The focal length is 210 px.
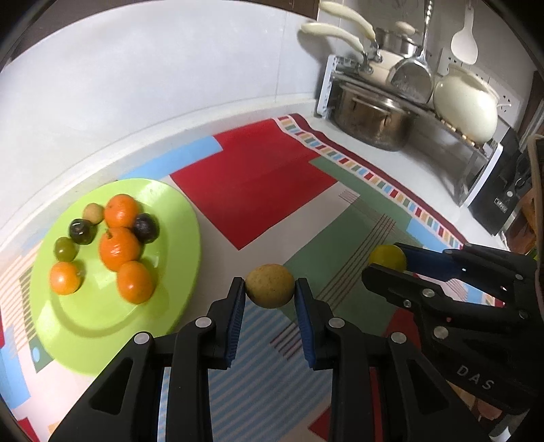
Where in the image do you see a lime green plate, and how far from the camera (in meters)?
(177, 273), 0.150 meters

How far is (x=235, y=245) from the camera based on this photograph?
0.624ft

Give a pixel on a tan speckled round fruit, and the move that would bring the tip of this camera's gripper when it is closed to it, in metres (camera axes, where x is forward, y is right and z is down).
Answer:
(270, 285), offset (-0.021, 0.001, -0.005)

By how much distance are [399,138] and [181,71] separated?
43.0 centimetres

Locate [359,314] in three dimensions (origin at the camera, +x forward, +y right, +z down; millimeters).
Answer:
(156, 77, 72)

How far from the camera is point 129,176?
22.3 centimetres

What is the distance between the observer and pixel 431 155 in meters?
0.423

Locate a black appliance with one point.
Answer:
(503, 194)

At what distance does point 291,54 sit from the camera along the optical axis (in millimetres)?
289

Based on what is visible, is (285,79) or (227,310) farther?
(285,79)

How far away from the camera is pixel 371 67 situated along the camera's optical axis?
0.934 feet

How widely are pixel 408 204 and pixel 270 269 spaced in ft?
0.874

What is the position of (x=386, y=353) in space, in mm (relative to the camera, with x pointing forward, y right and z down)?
(61, 45, 47)

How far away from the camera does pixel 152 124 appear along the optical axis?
8.80 inches

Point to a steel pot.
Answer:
[370,118]

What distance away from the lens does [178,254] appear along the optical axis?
160mm

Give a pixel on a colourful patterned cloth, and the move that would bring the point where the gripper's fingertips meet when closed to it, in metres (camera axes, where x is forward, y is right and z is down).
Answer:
[258,183], offset (0.119, -0.013, -0.092)

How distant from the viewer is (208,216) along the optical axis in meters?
0.210

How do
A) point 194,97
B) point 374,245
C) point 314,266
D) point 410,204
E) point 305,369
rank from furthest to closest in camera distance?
point 410,204 > point 194,97 > point 374,245 > point 314,266 > point 305,369

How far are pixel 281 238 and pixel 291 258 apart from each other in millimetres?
23

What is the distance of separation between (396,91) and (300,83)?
0.662ft
